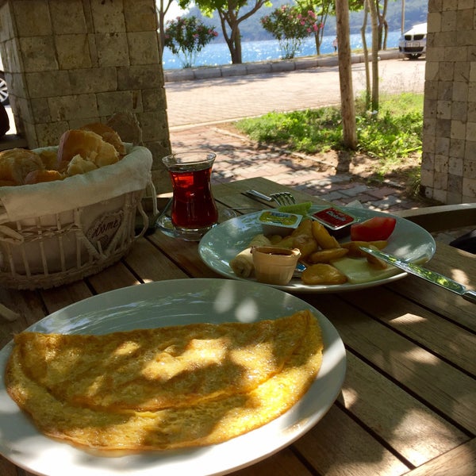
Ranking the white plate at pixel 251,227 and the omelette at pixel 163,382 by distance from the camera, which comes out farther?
the white plate
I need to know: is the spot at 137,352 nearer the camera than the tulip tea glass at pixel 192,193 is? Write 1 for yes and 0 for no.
1
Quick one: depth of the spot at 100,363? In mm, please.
approx. 672mm
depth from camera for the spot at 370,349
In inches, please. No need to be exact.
approx. 28in
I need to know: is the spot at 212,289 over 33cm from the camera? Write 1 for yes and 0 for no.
1
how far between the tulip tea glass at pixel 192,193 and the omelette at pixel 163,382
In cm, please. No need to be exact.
approx. 33cm
